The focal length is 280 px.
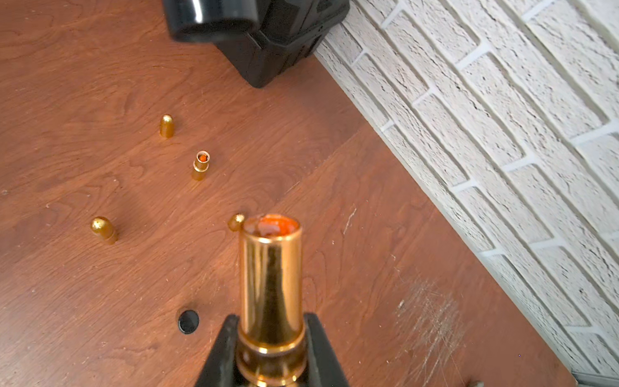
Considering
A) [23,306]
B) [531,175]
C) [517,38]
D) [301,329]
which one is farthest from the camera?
[531,175]

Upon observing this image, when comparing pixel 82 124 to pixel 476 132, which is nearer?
pixel 82 124

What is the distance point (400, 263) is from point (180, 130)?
0.409 m

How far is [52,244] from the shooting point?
0.286m

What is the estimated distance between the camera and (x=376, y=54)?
528 millimetres

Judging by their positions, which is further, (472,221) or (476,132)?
(472,221)

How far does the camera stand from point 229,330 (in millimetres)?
85

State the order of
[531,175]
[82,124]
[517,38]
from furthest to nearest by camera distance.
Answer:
1. [531,175]
2. [517,38]
3. [82,124]

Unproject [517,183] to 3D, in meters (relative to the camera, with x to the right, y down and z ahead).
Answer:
(0.339, -0.018, 0.501)

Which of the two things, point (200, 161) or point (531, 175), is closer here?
point (200, 161)

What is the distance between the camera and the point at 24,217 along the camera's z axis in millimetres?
281

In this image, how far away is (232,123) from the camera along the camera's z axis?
17.09 inches

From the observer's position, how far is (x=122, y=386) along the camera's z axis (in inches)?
11.25

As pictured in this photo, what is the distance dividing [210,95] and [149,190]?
175 millimetres

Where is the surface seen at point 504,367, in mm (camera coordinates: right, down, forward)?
(324, 271, 530)

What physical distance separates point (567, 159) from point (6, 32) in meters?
0.800

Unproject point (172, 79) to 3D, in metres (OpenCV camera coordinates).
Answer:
(-0.218, -0.168, 0.407)

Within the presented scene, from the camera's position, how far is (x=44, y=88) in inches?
12.67

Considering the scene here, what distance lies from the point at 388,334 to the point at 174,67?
1.676 feet

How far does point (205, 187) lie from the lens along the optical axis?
0.383m

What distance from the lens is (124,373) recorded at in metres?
0.289

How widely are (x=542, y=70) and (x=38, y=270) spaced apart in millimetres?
660

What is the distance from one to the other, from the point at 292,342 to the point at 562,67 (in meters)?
0.492
